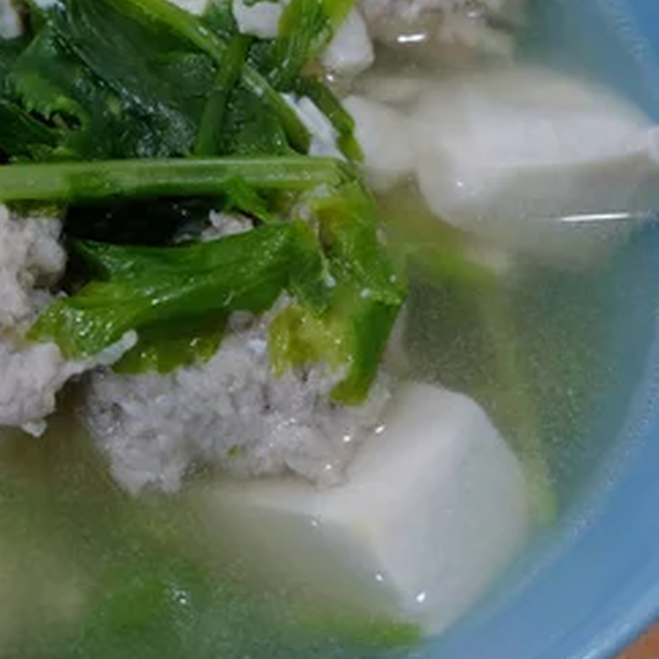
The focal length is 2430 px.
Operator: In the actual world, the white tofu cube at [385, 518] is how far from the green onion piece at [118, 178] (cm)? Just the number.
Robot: 5.0
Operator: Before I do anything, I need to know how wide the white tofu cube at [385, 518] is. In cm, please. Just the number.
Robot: 2.8
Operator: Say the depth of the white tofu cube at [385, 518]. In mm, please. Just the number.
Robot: 281
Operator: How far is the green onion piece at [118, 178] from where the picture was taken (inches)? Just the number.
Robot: 11.4
